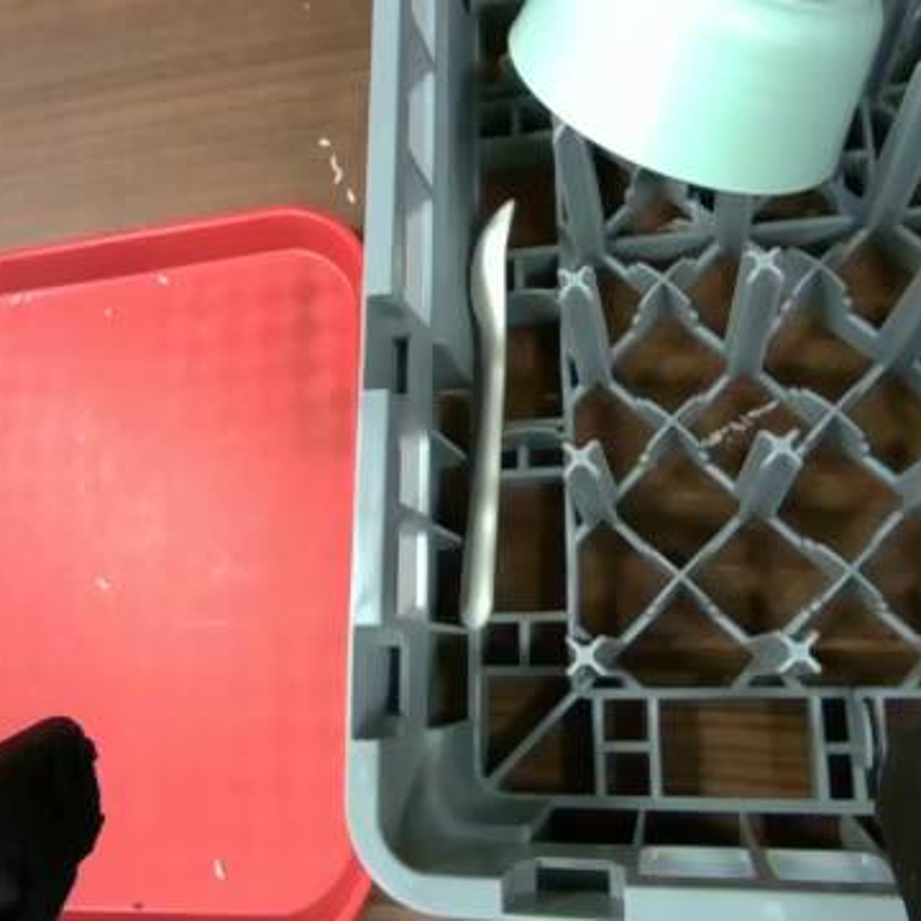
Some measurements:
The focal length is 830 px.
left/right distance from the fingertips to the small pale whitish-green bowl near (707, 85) Roughly 6.0 centimetres right for the small pale whitish-green bowl near (707, 85).
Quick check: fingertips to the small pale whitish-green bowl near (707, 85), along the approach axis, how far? About 17.9 centimetres, forward only.
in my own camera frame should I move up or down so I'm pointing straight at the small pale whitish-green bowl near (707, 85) Nudge it up.
